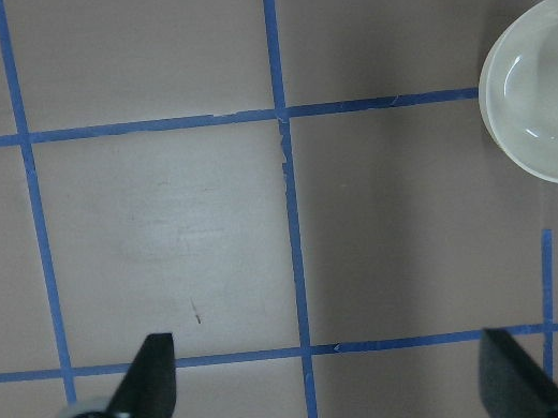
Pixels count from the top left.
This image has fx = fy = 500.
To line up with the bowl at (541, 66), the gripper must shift right.
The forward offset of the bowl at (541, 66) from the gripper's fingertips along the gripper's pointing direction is 30.5 centimeters.
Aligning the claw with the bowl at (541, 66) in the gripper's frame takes 21.7 centimeters right and 11.1 centimeters up.
